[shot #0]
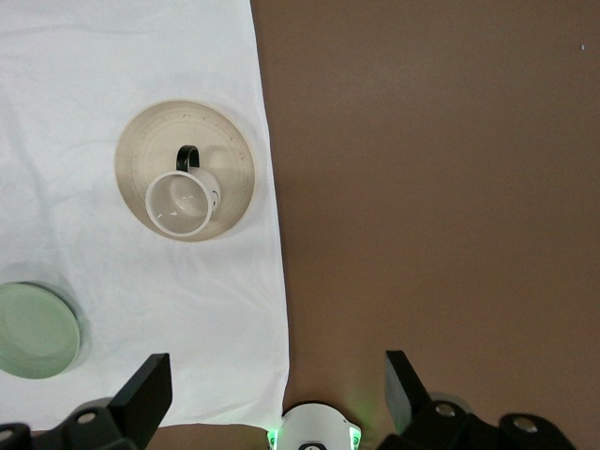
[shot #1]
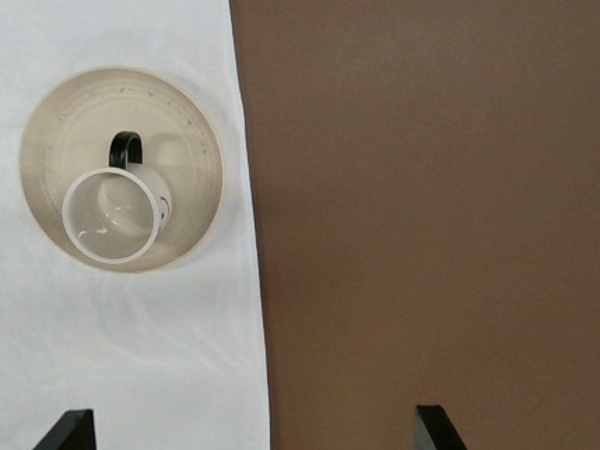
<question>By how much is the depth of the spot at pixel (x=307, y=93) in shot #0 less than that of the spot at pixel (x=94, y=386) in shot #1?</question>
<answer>99 mm.</answer>
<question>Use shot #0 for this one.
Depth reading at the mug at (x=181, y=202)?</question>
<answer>About 597 mm.</answer>
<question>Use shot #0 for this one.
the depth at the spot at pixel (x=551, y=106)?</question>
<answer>About 545 mm.</answer>
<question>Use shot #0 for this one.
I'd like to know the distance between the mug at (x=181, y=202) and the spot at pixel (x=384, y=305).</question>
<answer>About 391 mm.</answer>
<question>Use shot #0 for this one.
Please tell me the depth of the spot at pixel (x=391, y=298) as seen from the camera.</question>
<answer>About 640 mm.</answer>
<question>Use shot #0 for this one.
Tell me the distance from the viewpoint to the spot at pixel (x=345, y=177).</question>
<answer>About 586 mm.</answer>
